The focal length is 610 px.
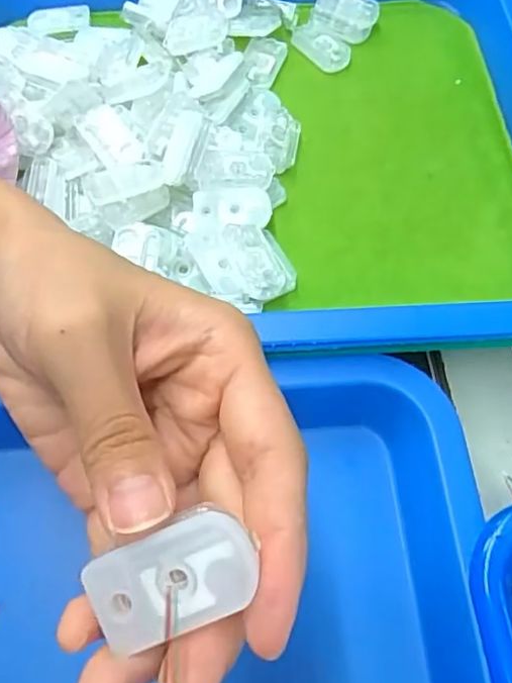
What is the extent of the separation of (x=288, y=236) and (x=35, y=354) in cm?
17.5

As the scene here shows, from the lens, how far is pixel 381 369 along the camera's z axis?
25.8 cm

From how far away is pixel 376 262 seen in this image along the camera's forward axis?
0.292 m

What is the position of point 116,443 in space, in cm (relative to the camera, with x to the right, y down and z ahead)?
(-3.3, 2.3, 14.7)

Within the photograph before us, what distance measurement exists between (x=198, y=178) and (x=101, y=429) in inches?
6.93

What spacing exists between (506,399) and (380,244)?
3.63 inches

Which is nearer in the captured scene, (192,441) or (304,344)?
(192,441)

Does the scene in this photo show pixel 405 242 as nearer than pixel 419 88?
Yes

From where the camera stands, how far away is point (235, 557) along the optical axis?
0.133 meters

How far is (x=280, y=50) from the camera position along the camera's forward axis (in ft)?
1.118

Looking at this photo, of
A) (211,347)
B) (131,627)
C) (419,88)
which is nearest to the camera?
(131,627)

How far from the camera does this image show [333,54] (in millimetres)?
343

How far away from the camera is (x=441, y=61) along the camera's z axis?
1.133ft

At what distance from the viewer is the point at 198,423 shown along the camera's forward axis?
167 mm

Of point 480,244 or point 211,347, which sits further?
point 480,244

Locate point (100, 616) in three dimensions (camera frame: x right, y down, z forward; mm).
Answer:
(-33, 58, 138)

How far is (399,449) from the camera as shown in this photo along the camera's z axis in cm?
26.3

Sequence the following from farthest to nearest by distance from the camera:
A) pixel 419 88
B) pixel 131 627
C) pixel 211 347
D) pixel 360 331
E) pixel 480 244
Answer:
pixel 419 88 > pixel 480 244 > pixel 360 331 > pixel 211 347 > pixel 131 627

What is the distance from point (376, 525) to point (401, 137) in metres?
0.198

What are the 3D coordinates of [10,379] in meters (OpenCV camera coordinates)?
(-0.074, 0.011, 0.187)

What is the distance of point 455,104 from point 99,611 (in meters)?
0.311

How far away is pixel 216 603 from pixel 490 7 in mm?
366

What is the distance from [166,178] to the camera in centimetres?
29.1
